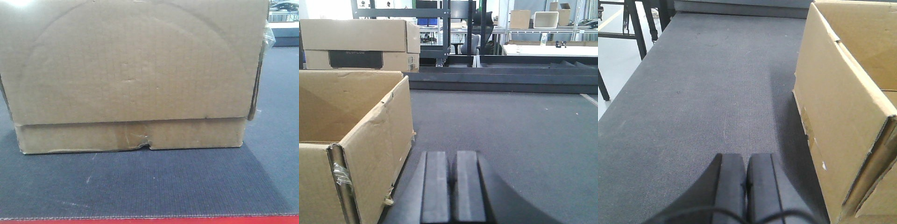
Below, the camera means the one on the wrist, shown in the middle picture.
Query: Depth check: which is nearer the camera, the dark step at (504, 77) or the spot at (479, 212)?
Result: the spot at (479, 212)
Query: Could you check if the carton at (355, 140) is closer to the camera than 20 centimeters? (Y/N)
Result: N
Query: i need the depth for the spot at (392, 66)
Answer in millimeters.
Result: approx. 1047 millimeters
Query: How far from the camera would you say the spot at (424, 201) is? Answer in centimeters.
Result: approx. 7.6 centimeters
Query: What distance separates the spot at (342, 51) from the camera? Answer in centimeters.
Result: approx. 104.9 centimeters
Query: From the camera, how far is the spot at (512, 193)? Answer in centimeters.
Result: approx. 7.9 centimeters
